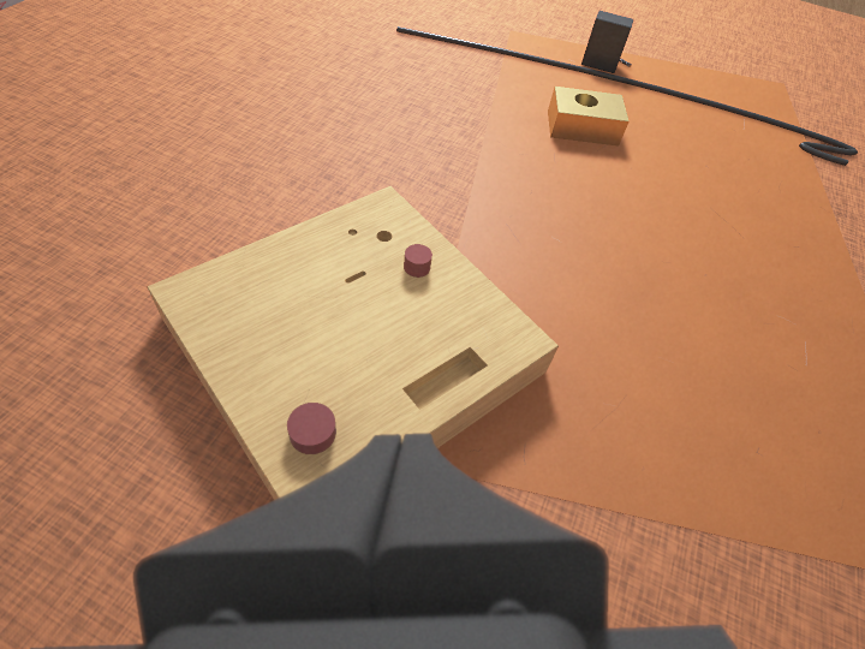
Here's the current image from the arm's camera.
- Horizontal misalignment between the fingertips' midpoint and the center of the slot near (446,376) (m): 0.115 m
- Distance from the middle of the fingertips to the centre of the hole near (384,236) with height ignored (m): 0.225 m
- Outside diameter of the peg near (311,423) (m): 0.025 m
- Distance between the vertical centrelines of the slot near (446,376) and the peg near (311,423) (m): 0.082 m
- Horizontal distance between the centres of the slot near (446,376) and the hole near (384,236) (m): 0.120 m
